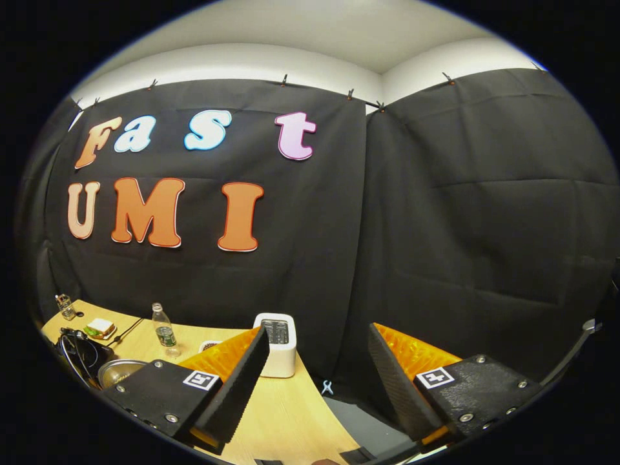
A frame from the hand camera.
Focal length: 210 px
Need the farther of the point at (361, 292) and the toaster at (277, 345) from the camera. Answer in JSON.
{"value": "point at (361, 292)"}
How big is the depth gap between the point at (307, 367) and the bottle at (163, 329) (centimeters)? Answer in JSON.
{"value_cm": 58.1}
How much extra distance from the camera does the point at (228, 234) have compared with the point at (470, 351) (centimeters)? Answer in JSON.
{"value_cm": 43.7}
Find the distance between the point at (345, 97) and the camera. In centimeters, please. Answer in JSON.
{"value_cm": 104.8}
Determine whether the point at (201, 341) is located at a distance greater than 25 cm from the camera. Answer in JSON.
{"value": true}
Please tell me the depth of the point at (349, 232) as seen from the camera. In centimeters, please. Answer in JSON.
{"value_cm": 103.3}
